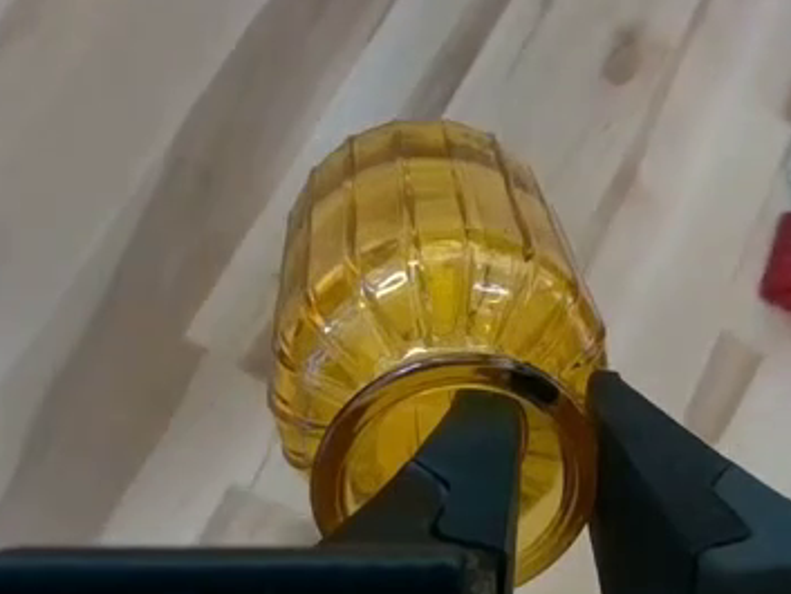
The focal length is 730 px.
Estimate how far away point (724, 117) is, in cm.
39.2
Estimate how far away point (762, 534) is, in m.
0.061
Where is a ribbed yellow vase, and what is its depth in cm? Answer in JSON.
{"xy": [433, 299], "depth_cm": 10.3}
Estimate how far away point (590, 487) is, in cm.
9.5
